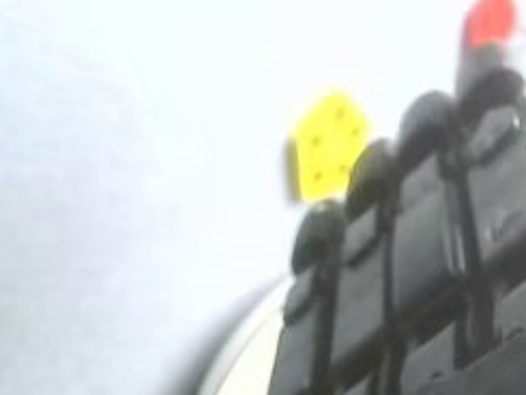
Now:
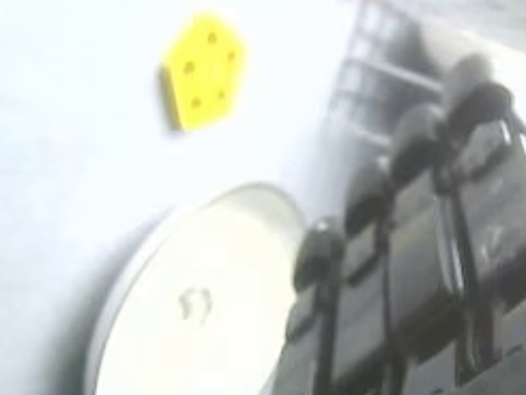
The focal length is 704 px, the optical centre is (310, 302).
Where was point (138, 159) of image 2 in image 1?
[257, 228]
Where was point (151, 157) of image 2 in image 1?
[269, 226]
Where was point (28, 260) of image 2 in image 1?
[147, 319]
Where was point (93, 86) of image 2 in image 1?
[224, 158]
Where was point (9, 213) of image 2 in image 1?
[136, 274]
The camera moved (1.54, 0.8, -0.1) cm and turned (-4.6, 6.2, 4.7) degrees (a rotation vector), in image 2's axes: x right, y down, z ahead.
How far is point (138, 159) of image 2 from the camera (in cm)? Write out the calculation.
Same point in image 1: (257, 228)
Lens distortion: small
Corrected for the turn = (257, 228) rotated by (4.6, -6.2, -4.7) degrees = (170, 177)
Disparity in x = 170 - 138 = 32 px
Pixels from centre = 170 - 310 = -140 px
Depth = (focal length * move right - pixels from centre * move ahead) / disparity = (704 * 1.54 - (-140) * (-0.1)) / 32 = (1084.16 - 14) / 32 = 1070.16 / 32 = 33.4 cm
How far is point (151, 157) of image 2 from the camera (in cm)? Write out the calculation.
Same point in image 1: (269, 226)
Lens distortion: small
Corrected for the turn = (269, 226) rotated by (4.6, -6.2, -4.7) degrees = (182, 174)
Disparity in x = 182 - 151 = 31 px
Pixels from centre = 182 - 310 = -128 px
Depth = (focal length * move right - pixels from centre * move ahead) / disparity = (704 * 1.54 - (-128) * (-0.1)) / 31 = (1084.16 - 12.8) / 31 = 1071.36 / 31 = 34.6 cm
